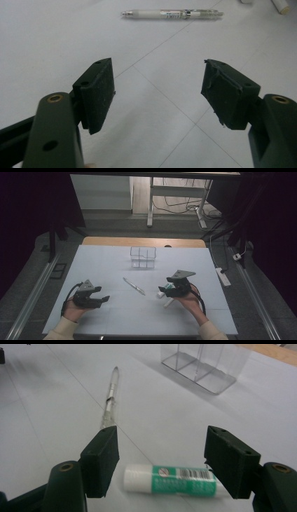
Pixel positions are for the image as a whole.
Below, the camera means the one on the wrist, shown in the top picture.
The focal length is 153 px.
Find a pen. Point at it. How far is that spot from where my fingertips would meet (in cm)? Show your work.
Where the fingertips would meet: pixel (155, 77), depth ≈ 10.8 cm
Pen: pixel (172, 13), depth ≈ 21.1 cm
Forward = object depth - fingertip depth = 21.1 - 10.8 = 10.3 cm
Right of the fingertips ≈ 2.8 cm
Down from the fingertips ≈ -9.3 cm
Straight-line distance = sqrt(forward^2 + right^2 + down^2) = sqrt(10.3^2 + 2.8^2 + (-9.3)^2) = 14.2 cm
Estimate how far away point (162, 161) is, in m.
0.131
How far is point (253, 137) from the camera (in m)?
0.072
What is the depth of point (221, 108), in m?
0.092
